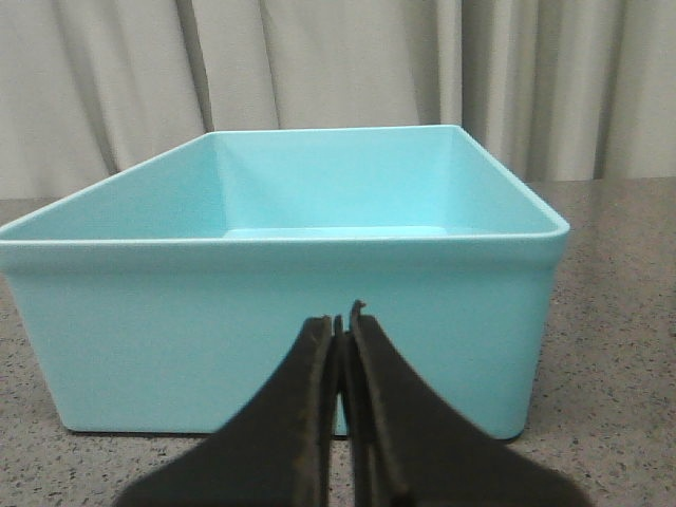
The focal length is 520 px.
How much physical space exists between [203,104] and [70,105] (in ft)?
0.538

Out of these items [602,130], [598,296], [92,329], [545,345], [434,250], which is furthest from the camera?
[602,130]

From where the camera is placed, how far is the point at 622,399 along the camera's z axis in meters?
0.257

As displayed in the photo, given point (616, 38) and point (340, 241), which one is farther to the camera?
point (616, 38)

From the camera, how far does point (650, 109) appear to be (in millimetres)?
662

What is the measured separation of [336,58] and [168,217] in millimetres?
345

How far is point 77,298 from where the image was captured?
0.705ft

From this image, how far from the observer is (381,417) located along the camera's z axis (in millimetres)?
72

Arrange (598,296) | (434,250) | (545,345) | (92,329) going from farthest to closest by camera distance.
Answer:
(598,296), (545,345), (92,329), (434,250)

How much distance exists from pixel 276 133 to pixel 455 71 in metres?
0.273

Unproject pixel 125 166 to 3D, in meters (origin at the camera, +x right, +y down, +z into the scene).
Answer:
(-0.282, -0.084, 0.688)

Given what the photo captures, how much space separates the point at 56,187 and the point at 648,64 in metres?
0.779

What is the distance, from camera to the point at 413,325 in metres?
0.210

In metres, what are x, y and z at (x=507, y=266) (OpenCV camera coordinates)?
(0.063, 0.014, 0.195)

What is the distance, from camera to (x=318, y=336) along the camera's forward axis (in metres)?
0.105

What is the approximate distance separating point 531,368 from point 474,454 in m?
0.172

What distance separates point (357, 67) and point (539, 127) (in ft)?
0.853

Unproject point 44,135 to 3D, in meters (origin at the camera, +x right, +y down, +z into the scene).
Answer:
(-0.379, -0.122, 0.674)

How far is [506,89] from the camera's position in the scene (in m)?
0.656

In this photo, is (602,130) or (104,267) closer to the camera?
(104,267)

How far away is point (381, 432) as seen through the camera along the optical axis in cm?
6.9

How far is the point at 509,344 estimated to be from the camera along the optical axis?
0.692ft

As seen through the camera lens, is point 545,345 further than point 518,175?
No
